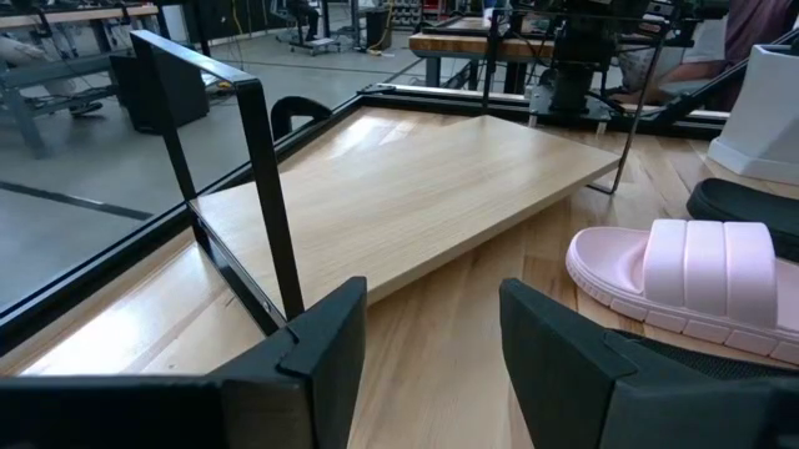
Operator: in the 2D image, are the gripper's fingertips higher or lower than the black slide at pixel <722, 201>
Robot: Lower
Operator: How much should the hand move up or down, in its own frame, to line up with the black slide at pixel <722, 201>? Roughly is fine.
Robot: Down 5 centimetres
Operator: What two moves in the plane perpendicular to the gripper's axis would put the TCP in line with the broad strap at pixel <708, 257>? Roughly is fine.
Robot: Right 19 centimetres, down 5 centimetres
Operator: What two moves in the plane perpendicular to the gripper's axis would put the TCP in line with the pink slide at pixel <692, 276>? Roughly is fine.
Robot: Right 18 centimetres, down 7 centimetres
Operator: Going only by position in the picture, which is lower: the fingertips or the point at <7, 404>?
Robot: The point at <7, 404>
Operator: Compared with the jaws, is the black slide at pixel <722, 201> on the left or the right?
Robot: Right
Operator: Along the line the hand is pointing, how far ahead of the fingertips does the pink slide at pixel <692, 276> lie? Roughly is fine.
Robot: 14 centimetres
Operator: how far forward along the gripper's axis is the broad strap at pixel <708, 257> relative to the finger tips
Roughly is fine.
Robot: 15 centimetres
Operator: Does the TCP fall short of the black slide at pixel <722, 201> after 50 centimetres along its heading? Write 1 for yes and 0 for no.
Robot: 0
